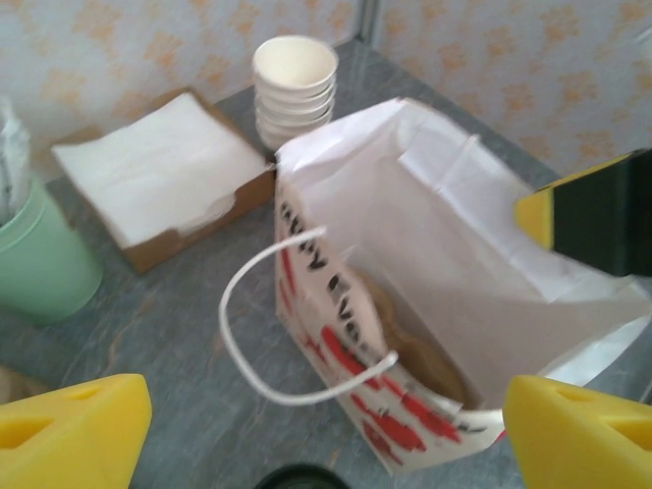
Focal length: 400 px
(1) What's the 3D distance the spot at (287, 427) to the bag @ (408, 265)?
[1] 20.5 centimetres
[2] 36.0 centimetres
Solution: [1] 20.5 centimetres
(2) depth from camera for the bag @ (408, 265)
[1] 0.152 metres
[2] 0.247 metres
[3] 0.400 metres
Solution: [3] 0.400 metres
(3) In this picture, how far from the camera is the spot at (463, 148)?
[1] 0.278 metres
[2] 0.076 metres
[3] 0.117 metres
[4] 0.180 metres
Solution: [1] 0.278 metres
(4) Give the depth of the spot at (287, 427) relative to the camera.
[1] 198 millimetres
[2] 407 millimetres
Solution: [2] 407 millimetres
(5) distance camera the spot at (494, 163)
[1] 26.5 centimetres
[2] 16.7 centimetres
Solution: [1] 26.5 centimetres
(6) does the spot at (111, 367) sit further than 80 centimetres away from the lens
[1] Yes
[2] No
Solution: [2] No
